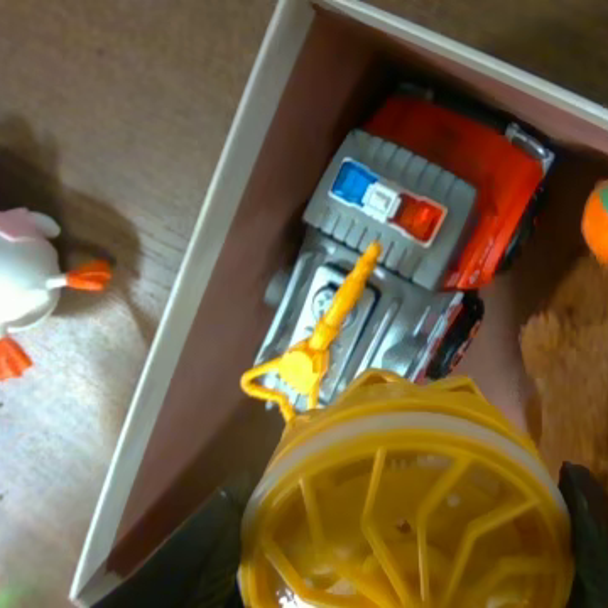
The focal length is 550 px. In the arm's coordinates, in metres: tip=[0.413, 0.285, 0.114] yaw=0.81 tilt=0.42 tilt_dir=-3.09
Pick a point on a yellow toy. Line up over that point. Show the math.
Yellow toy: pixel (407, 512)
Going straight down, the gripper lands at: (380, 503)
Gap right in the image ≈ 0.010 m
Gap up in the image ≈ 0.010 m
Image right, in the arm's axes = (cos(yaw), sin(yaw)) = (cos(0.81), sin(0.81)) = (0.689, 0.724)
Image up, in the arm's axes = (-sin(yaw), cos(yaw)) = (-0.724, 0.689)
Move = gap right × image right + gap up × image up = 0.010 × (0.689, 0.724) + 0.010 × (-0.724, 0.689) = (0.000, 0.014) m
Target = tip + move = (0.413, 0.285) + (0.000, 0.014) = (0.413, 0.299) m
Distance to move = √(0.000² + 0.014²) = 0.014 m
Lined up already (within 0.02 m)? 0.014 < 0.02, so yes
